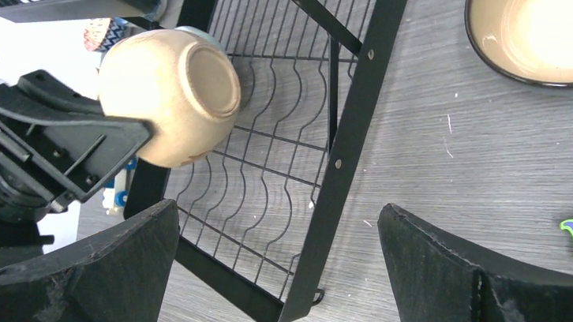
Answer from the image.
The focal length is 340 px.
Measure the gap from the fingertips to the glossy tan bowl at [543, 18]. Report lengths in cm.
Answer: 24.7
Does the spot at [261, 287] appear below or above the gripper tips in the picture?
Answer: below
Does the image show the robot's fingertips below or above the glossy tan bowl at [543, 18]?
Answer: below
